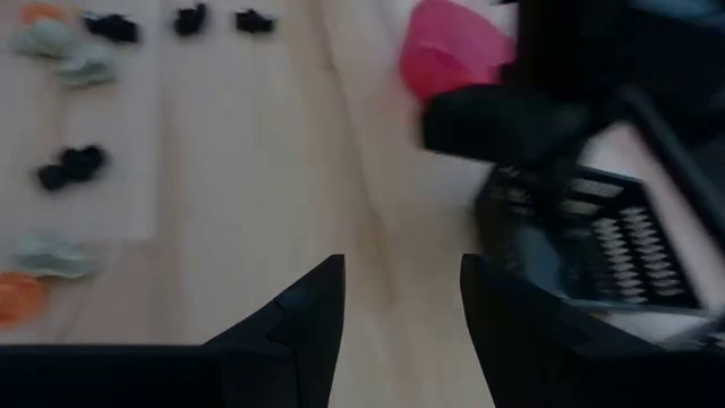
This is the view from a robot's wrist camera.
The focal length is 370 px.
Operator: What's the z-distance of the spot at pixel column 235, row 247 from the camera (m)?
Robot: 0.218 m.
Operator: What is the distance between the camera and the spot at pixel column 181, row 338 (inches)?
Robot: 7.3 in.
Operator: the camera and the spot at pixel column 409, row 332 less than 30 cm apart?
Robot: Yes.
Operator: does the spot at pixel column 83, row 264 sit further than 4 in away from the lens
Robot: Yes.
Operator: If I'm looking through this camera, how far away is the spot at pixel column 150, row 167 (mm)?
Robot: 225 mm.
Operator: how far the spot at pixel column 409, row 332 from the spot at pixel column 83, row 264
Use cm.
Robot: 18.1 cm.
